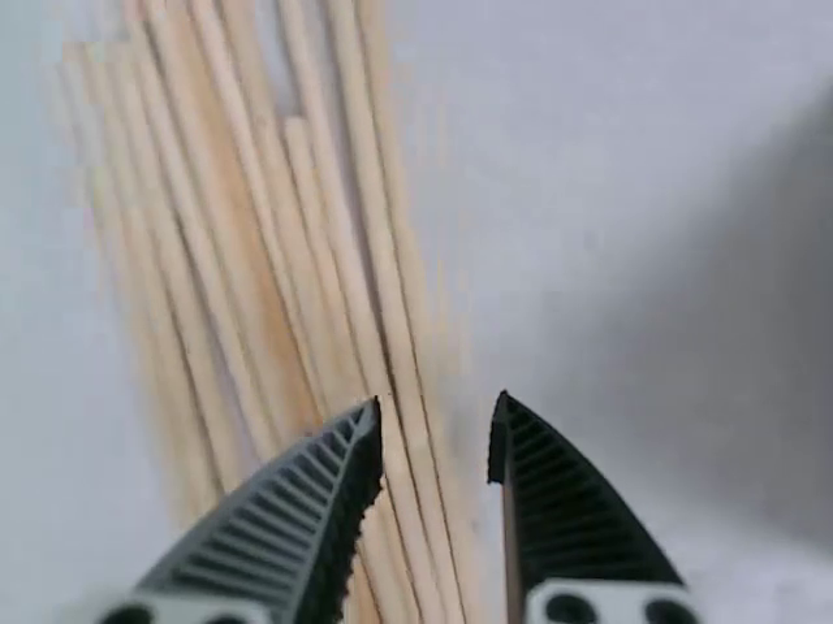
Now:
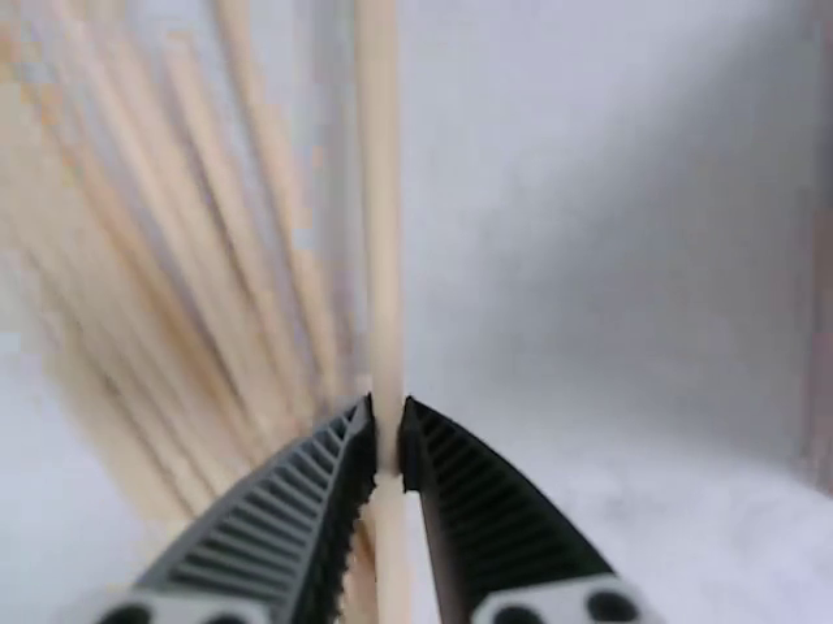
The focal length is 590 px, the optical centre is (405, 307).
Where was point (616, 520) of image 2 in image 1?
hidden
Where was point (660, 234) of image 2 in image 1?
[695, 299]
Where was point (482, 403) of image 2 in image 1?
hidden
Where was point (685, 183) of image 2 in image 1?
[718, 253]
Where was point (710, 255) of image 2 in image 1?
[741, 323]
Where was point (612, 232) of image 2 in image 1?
[649, 293]
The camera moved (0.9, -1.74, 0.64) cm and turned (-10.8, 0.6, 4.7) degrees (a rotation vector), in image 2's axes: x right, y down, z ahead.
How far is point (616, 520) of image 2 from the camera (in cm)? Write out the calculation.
Same point in image 1: hidden, so can't triangulate
Depth by eye ≈ 16.7 cm
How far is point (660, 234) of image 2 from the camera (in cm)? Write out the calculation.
Same point in image 1: (695, 299)
Lens distortion: small
Corrected for the turn = (695, 299) rotated by (10.8, -0.6, -4.7) degrees = (688, 162)
Shift in y = 162 − 234 = -72 px
Pixels from centre = 162 − 307 = -145 px
Depth = (focal length × move down − pixels from centre × move ahead) ÷ shift = (590 × (-1.74) − (-145) × 0.64) ÷ (-72) = (-1026.6 − (-92.8)) ÷ (-72) = -933.8 ÷ (-72) = 13.0 cm
